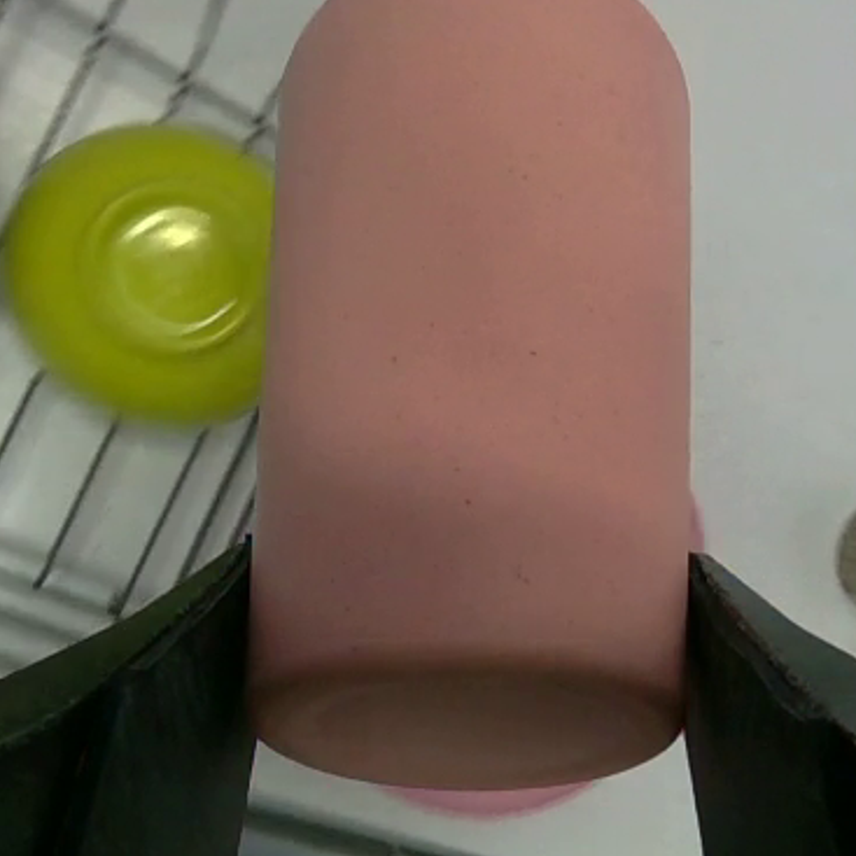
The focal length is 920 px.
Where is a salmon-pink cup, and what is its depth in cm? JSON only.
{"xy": [474, 539], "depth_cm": 10.7}
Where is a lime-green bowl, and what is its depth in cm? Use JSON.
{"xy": [136, 241], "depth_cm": 28.0}
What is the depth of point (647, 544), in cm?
11.7
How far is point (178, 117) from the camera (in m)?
0.350
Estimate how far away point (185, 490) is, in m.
0.370
